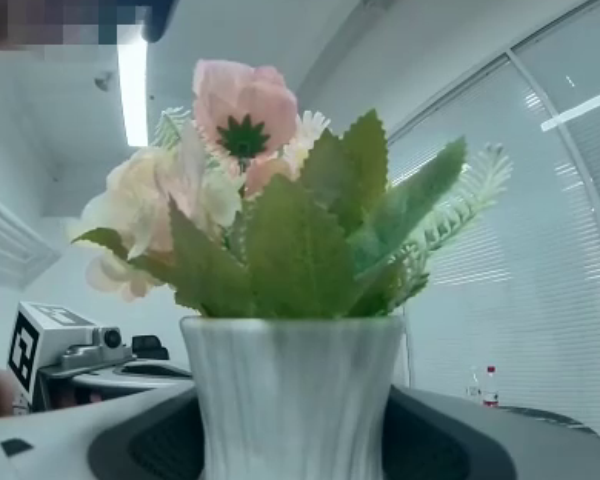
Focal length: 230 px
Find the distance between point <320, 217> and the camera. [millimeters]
62 millimetres
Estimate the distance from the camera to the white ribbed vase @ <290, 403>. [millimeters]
50 millimetres
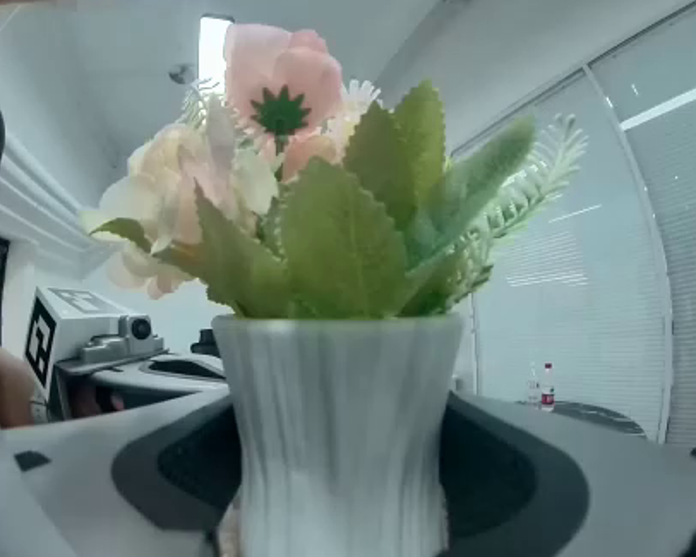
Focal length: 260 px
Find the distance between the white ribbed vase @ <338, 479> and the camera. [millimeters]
60 millimetres
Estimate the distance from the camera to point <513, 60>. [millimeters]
1171 millimetres
